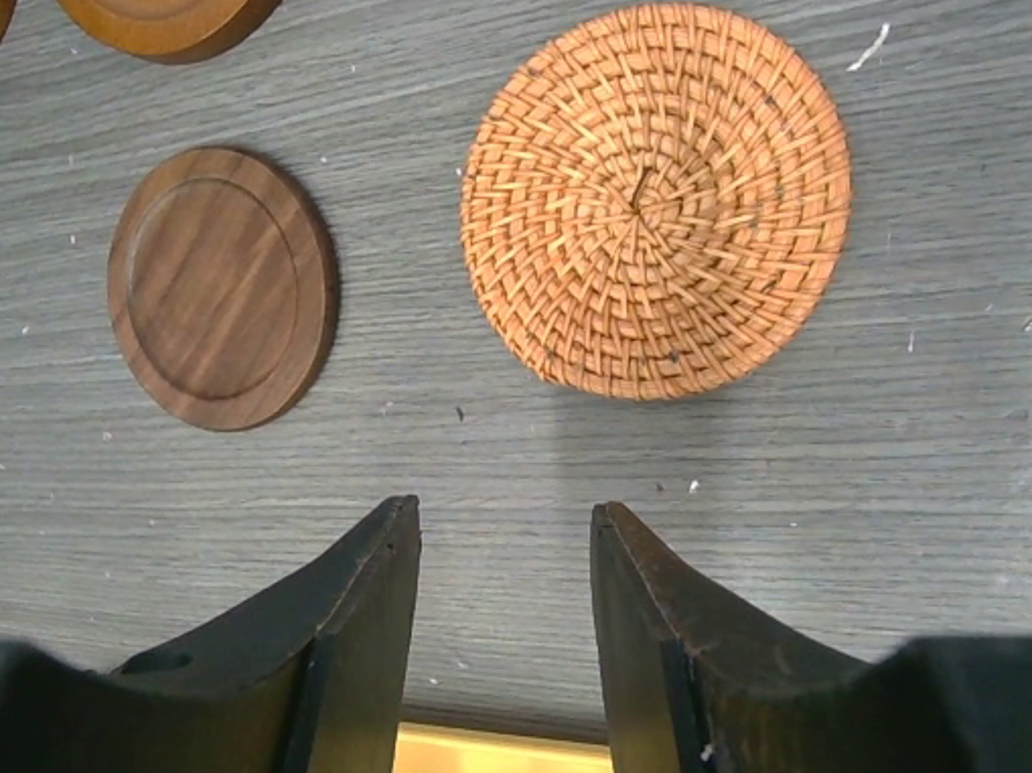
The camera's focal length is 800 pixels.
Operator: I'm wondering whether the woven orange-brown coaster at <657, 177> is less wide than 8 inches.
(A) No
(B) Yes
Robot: (B) Yes
